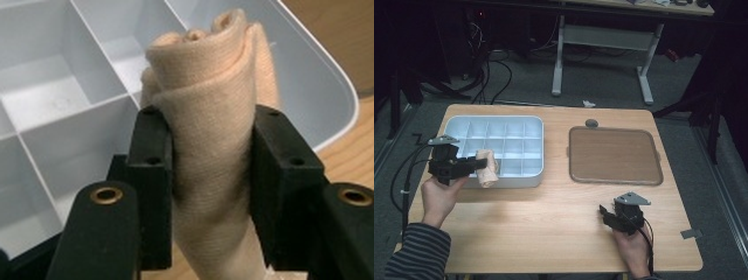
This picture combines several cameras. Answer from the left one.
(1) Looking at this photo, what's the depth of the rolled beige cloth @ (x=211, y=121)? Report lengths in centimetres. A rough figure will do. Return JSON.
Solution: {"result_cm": 9}
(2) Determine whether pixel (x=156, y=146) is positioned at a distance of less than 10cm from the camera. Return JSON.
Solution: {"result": true}
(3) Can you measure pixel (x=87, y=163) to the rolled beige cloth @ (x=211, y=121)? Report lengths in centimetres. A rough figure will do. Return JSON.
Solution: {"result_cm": 17}
